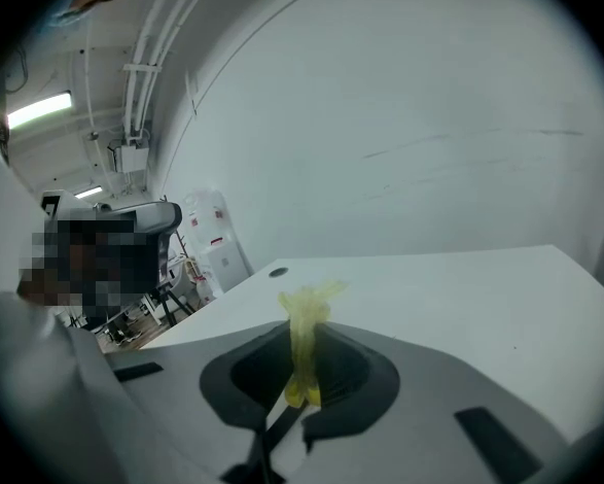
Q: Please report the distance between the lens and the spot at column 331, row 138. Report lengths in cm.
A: It's roughly 59.6 cm from the lens.
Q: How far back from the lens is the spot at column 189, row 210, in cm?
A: 110.0 cm, roughly.
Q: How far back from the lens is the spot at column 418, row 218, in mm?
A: The spot at column 418, row 218 sits about 515 mm away.
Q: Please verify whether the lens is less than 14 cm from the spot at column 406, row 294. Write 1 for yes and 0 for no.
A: 0
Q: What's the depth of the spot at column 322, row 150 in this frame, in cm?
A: Around 64.1 cm.
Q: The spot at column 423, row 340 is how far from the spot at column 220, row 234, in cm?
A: 140.0 cm
